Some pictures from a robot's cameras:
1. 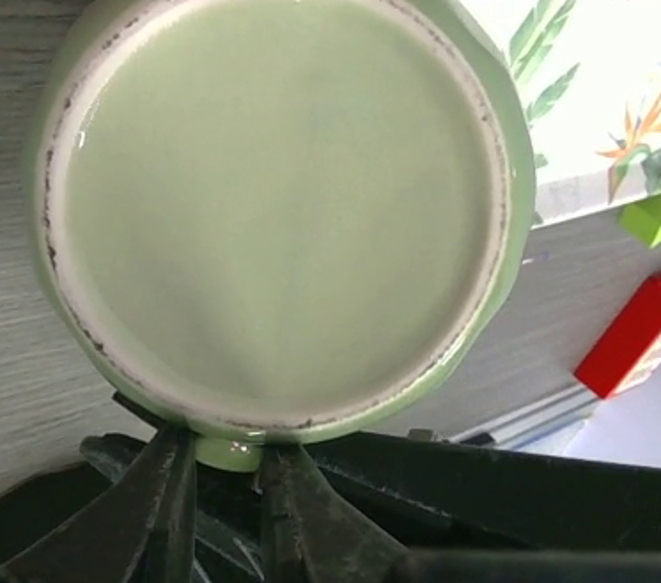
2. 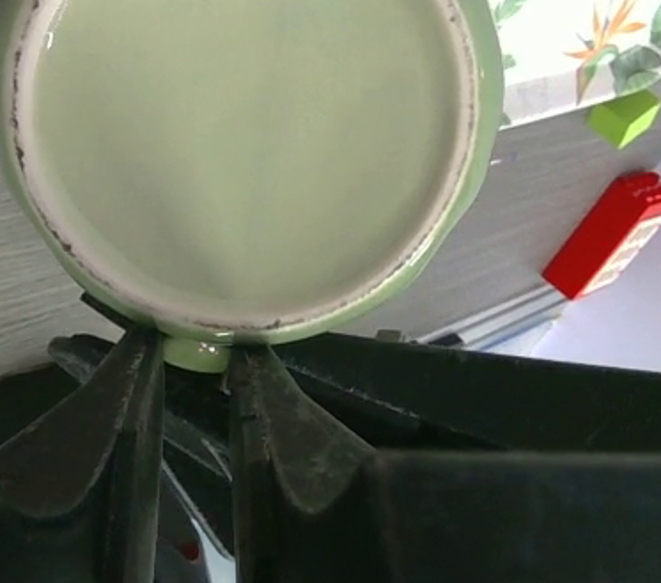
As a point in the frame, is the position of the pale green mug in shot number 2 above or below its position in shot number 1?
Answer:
above
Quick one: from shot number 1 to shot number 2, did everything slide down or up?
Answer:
up
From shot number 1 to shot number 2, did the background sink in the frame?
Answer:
no
